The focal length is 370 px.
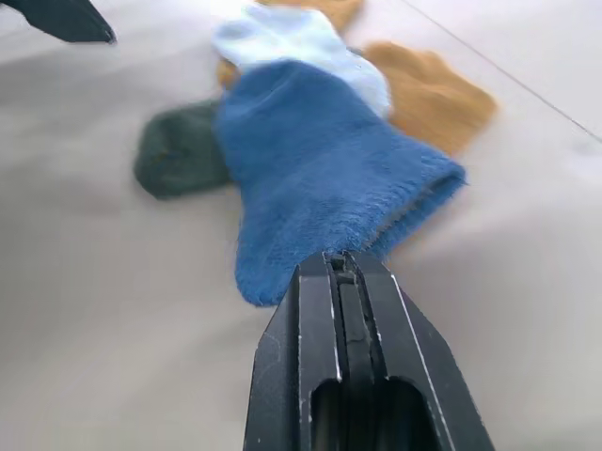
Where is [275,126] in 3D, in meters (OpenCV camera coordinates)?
(-0.010, -0.049, 0.186)

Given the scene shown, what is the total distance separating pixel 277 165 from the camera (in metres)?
0.171

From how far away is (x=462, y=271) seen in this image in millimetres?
159

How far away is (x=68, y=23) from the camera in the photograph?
0.167m

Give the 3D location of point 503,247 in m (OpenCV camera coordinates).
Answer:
(0.093, 0.010, 0.165)

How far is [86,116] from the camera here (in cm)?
25.1

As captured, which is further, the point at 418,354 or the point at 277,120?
the point at 277,120

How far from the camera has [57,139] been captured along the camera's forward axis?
240 mm

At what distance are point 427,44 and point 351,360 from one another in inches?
10.61

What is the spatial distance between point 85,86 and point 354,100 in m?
0.209

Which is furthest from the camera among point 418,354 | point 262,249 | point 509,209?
point 509,209

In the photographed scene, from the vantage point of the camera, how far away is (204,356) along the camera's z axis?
0.150 m

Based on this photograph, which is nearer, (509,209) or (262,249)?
(262,249)

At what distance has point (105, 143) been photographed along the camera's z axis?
0.233 m

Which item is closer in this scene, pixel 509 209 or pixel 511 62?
pixel 509 209

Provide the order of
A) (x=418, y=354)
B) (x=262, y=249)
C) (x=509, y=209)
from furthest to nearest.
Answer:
(x=509, y=209), (x=262, y=249), (x=418, y=354)

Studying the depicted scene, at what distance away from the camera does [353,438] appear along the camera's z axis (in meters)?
0.059

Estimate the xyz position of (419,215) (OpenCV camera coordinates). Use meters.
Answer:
(0.045, -0.004, 0.137)

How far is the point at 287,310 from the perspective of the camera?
0.224 ft

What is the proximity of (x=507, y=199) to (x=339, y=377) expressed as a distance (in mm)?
163

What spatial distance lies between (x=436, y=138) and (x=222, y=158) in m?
0.115

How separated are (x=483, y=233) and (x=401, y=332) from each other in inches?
4.99

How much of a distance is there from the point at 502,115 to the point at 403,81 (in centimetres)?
6.1
